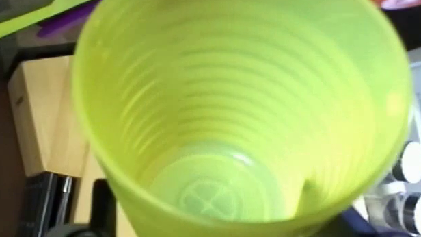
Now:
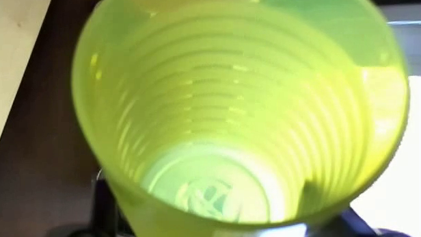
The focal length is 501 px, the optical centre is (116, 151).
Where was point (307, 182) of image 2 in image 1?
moved
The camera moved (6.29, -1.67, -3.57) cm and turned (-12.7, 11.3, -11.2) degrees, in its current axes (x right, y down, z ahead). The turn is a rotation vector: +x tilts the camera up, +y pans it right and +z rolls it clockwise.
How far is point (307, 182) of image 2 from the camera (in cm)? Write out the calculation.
Match in image 1: it moved, so can't triangulate
Estimated depth: about 16.5 cm
